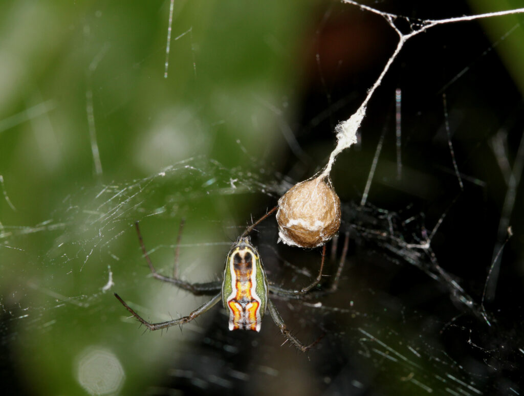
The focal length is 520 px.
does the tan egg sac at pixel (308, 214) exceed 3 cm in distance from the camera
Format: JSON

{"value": true}

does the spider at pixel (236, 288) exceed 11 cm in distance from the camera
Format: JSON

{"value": false}

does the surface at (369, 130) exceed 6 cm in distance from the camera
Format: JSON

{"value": true}

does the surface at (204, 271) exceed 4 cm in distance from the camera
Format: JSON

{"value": true}

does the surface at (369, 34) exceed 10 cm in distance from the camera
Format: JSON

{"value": false}

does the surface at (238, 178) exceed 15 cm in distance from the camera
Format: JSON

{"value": false}

